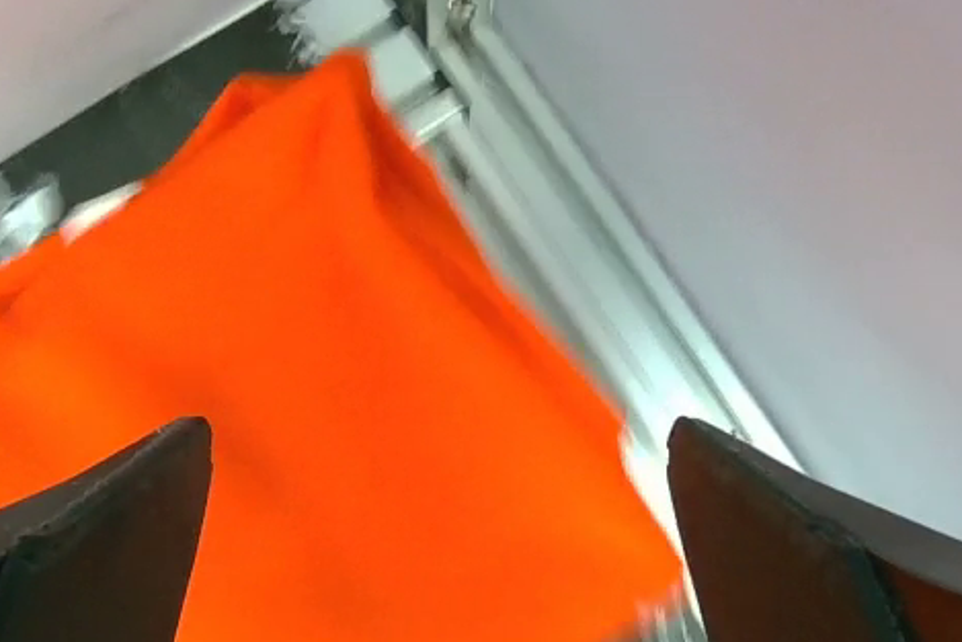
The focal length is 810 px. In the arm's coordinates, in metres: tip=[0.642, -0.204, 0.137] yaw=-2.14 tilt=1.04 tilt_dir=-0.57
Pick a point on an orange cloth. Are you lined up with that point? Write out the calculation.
Orange cloth: pixel (429, 540)
Going straight down, the gripper lands at: (443, 454)
Gap right in the image ≈ -0.004 m
Gap up in the image ≈ -0.027 m
Image right, in the arm's axes = (cos(yaw), sin(yaw)) = (cos(-2.14), sin(-2.14)) = (-0.539, -0.842)
Image up, in the arm's axes = (-sin(yaw), cos(yaw)) = (0.842, -0.539)
Move = gap right × image right + gap up × image up = -0.004 × (-0.539, -0.842) + (-0.027) × (0.842, -0.539) = (-0.021, 0.018) m
New position = tip + move = (0.642, -0.204) + (-0.021, 0.018) = (0.621, -0.186) m
Length of the move = √((-0.021)² + 0.018²) = 0.028 m
Lined up (within 0.02 m)? 0.028 ≥ 0.02, so no
